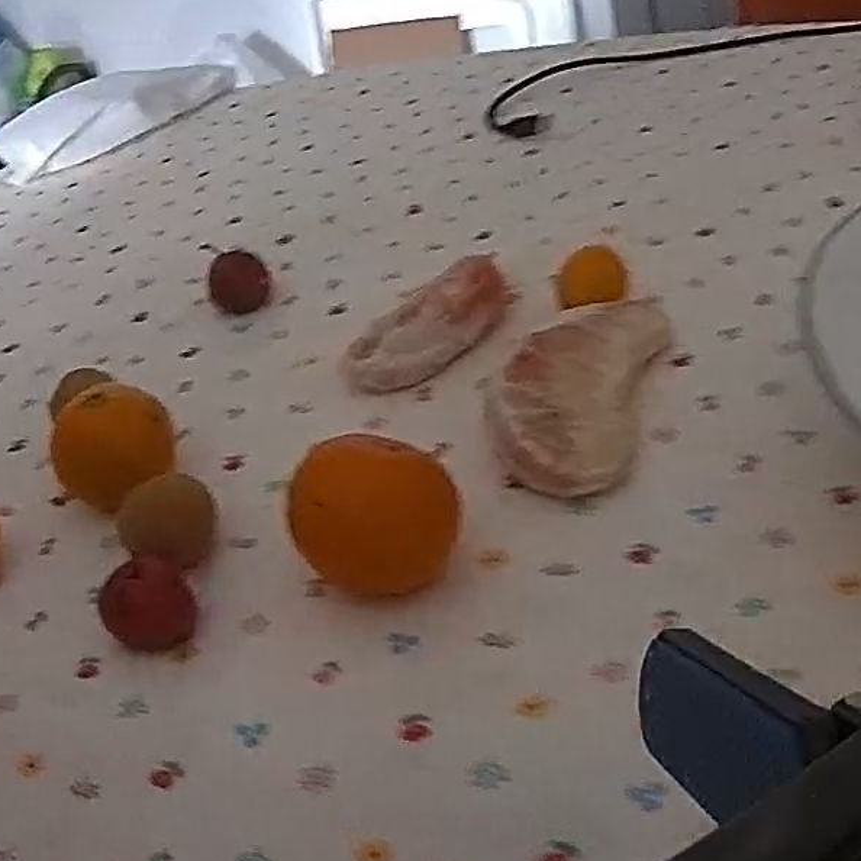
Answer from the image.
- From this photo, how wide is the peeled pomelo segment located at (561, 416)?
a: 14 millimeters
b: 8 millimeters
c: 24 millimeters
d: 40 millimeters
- d: 40 millimeters
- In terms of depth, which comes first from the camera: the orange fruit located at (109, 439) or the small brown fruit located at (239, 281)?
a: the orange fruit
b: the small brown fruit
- a: the orange fruit
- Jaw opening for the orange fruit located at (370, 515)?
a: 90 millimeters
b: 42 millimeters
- b: 42 millimeters
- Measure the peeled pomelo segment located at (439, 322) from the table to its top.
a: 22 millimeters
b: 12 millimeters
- a: 22 millimeters
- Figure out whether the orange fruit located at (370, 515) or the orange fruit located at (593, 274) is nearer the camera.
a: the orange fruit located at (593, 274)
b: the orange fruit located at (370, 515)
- b: the orange fruit located at (370, 515)
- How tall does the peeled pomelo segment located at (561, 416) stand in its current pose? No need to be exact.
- 19 millimeters
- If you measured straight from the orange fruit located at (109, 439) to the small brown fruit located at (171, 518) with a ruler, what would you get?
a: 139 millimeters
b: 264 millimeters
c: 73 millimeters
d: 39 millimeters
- d: 39 millimeters
